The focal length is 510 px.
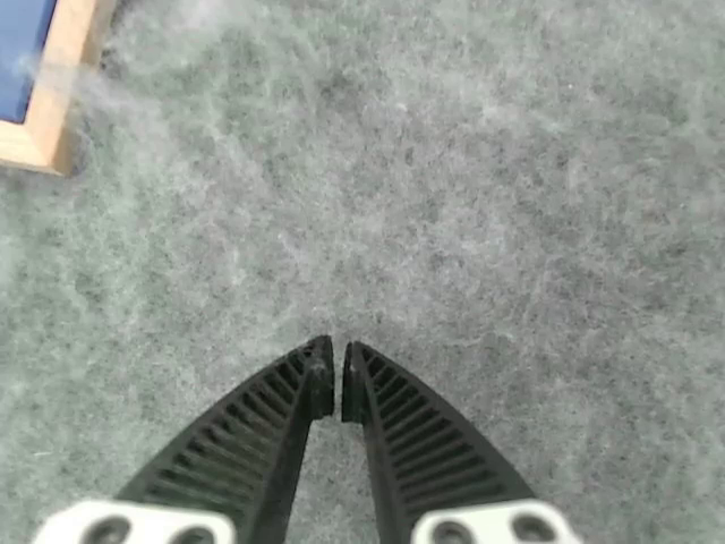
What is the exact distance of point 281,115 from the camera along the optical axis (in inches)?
5.47

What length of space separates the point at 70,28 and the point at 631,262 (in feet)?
0.525

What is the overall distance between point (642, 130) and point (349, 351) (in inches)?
4.03

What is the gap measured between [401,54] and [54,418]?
0.132 metres

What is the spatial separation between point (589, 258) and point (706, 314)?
0.036m

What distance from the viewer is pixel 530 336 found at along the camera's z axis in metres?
0.138

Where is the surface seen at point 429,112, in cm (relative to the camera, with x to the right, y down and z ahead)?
(1.6, -4.4, 14.1)

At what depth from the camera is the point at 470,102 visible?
14.2cm

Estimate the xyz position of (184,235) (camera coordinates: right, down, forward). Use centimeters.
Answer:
(-5.0, -1.0, 13.5)

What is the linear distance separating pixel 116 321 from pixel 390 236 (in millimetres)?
75

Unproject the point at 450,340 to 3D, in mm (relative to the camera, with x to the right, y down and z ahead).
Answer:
(21, 18, 137)

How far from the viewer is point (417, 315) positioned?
13.7cm

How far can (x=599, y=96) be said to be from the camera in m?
0.144

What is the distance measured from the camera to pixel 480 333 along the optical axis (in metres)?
0.137

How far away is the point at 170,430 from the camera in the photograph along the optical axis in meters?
0.131

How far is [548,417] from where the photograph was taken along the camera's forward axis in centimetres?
13.6

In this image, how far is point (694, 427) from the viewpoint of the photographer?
138mm

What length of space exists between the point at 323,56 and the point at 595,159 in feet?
0.264
